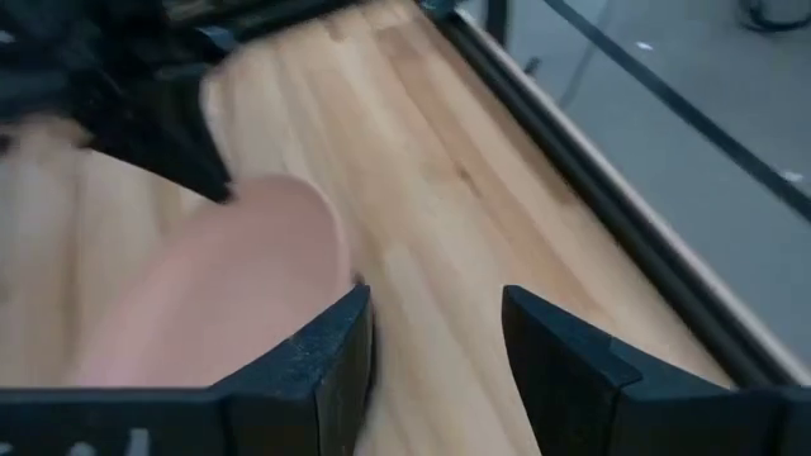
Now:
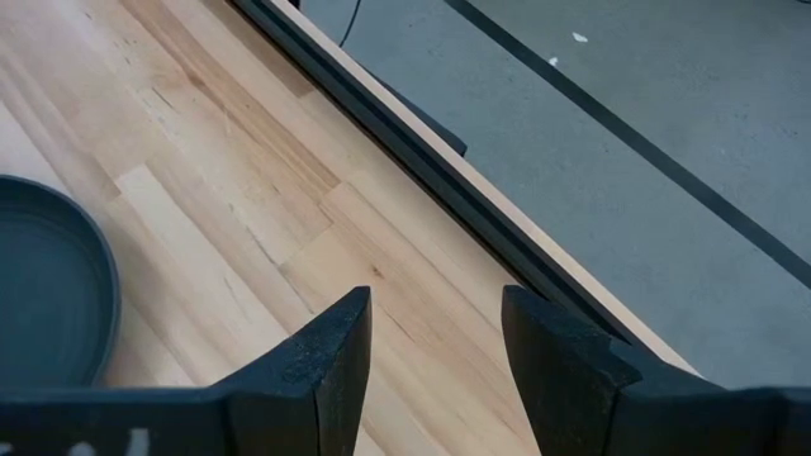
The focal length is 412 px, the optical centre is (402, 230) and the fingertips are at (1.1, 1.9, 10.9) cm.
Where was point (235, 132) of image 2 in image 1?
[487, 222]
